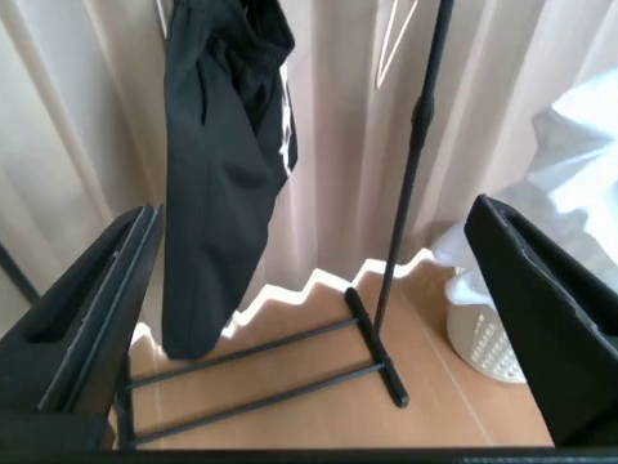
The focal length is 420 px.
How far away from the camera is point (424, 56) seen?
96.9cm

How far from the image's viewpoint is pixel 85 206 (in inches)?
35.95

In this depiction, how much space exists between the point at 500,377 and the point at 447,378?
14.2cm

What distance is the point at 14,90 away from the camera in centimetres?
71.5

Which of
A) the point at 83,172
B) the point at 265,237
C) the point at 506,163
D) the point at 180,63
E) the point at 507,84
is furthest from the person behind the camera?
the point at 506,163

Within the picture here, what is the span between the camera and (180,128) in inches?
15.83

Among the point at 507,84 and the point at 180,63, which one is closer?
the point at 180,63

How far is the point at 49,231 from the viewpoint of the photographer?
946 mm

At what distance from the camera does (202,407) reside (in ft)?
3.91

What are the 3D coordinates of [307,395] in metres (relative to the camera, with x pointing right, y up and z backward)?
(-0.008, -0.472, -1.223)

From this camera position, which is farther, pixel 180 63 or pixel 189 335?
pixel 189 335

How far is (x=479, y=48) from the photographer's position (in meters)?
0.98

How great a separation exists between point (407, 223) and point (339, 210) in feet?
0.88

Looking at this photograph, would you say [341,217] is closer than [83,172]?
No

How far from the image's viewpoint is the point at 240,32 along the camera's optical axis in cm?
46.2

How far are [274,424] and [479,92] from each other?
1.03 m

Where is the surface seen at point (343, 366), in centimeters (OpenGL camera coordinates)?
(10.0, -40.6, -128.2)

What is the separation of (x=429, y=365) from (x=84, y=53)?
3.893ft

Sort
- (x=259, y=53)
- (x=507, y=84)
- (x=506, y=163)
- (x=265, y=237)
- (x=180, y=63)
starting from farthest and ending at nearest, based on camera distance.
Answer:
(x=506, y=163) → (x=507, y=84) → (x=265, y=237) → (x=259, y=53) → (x=180, y=63)

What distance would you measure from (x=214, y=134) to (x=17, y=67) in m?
0.49

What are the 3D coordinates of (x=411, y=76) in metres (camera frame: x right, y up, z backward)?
(0.239, 0.367, -1.010)

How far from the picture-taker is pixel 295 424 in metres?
1.17

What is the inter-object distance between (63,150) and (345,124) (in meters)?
0.62
